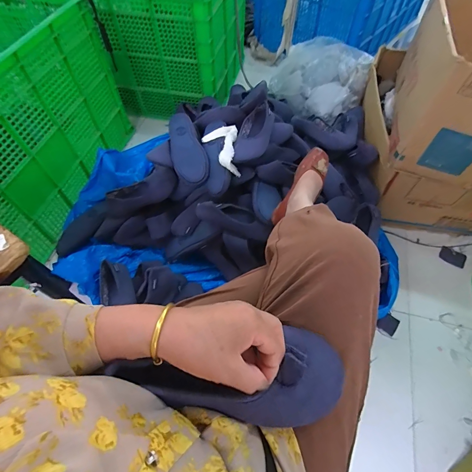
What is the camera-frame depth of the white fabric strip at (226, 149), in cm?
88.1
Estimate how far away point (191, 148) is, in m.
0.867
